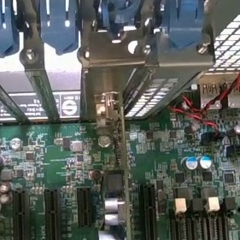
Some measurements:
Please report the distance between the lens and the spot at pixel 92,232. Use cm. 21.5
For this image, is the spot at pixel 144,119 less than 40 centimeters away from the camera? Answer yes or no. yes
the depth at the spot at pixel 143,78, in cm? 13.8
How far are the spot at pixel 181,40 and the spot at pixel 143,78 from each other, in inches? 1.0
